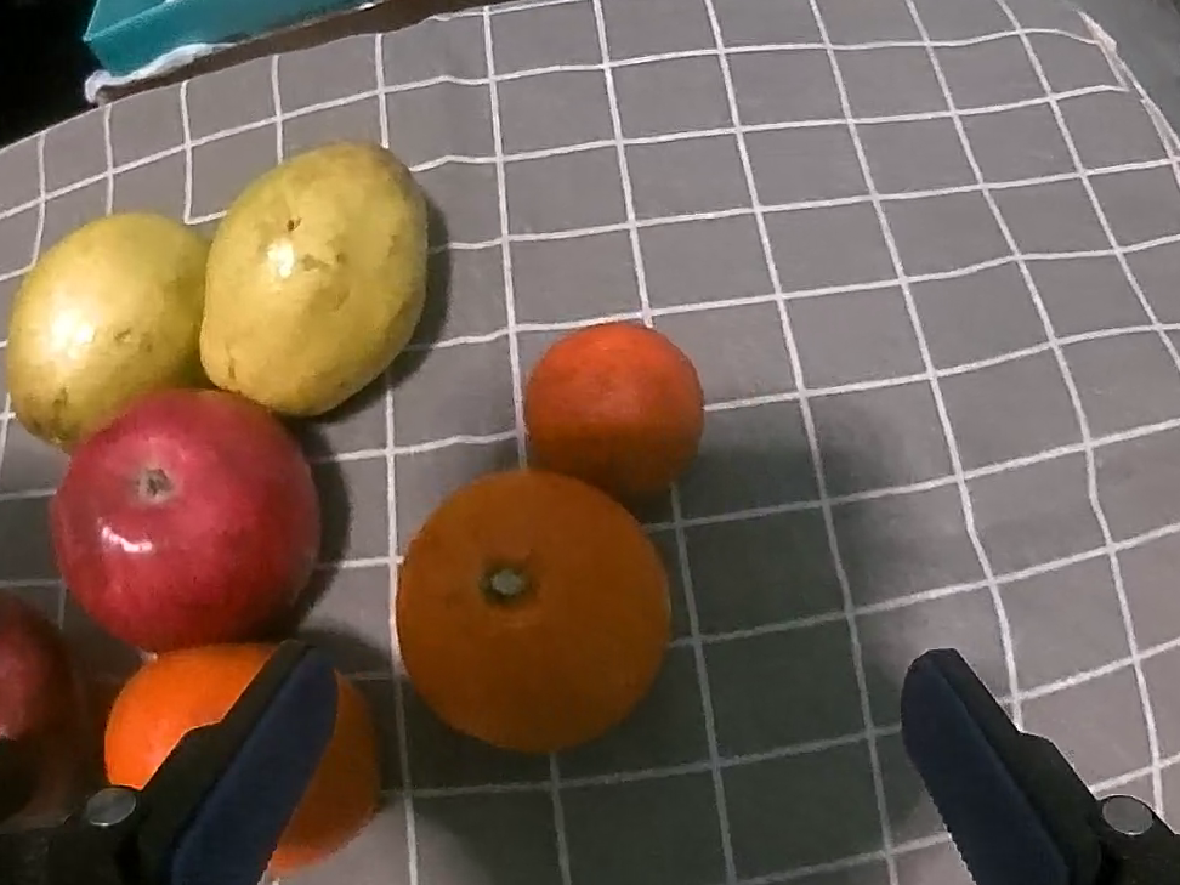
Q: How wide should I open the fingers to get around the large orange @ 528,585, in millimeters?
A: Best guess: 58 millimeters.
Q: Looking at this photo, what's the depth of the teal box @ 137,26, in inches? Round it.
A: 12 inches from the camera.
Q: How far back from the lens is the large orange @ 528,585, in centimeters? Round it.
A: 14 centimeters or so.
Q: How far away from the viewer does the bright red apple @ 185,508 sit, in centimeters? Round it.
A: Estimated at 15 centimeters.
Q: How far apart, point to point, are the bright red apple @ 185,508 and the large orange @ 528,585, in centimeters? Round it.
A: roughly 8 centimeters
